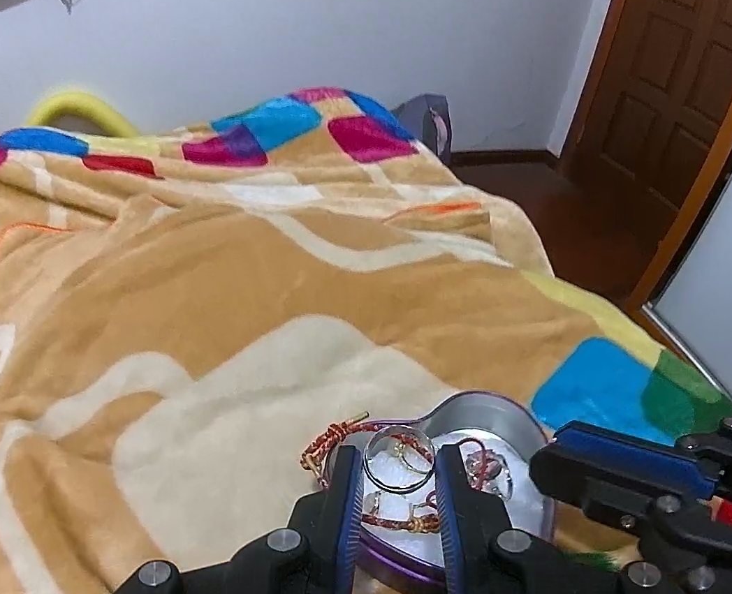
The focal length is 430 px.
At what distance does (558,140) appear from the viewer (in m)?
1.937

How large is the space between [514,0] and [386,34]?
581 mm

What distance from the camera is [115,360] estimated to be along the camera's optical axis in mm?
210

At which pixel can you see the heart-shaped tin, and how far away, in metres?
(495,422), 0.189 metres

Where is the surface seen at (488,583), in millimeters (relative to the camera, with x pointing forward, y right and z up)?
(63, 22, -52)

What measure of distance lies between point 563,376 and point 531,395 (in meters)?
0.029

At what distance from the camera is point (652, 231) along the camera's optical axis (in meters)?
1.561

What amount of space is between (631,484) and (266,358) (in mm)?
186

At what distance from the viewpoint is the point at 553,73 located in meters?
1.676

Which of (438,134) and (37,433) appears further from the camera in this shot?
(438,134)

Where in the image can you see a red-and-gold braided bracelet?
(331, 443)

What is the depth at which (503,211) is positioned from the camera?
1.661 feet

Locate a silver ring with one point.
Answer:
(394,461)

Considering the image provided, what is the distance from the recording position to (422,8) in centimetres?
124.1

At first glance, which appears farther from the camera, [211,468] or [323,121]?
[323,121]

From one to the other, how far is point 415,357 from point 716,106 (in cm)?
175.5

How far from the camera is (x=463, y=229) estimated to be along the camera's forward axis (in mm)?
445

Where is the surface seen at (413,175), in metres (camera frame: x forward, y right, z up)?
(0.582, 0.063, 0.170)

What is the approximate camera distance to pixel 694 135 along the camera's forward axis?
1251 mm

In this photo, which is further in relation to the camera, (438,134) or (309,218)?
(438,134)
